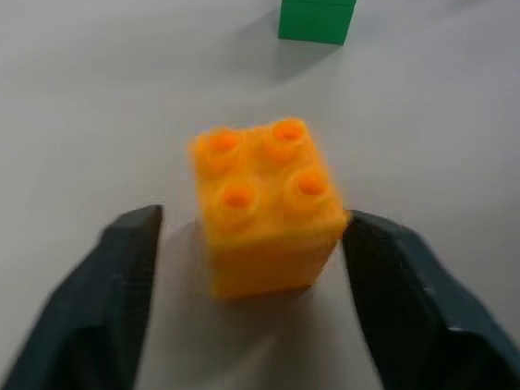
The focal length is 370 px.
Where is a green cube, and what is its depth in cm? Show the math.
Pixel: (305, 21)
Edges: (279, 19), (348, 25)
Apparent size = √((348 - 279)² + (25 - 19)²) = 69 px
Actual size ≈ 3.1 cm
Distance = focal length · actual size / apparent size = 370 · 3.1 / 69 = 16.6 cm
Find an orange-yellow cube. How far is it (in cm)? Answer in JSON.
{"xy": [274, 218], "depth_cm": 8.2}
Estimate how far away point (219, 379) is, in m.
0.091
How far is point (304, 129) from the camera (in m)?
0.093
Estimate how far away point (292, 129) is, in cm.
9.4
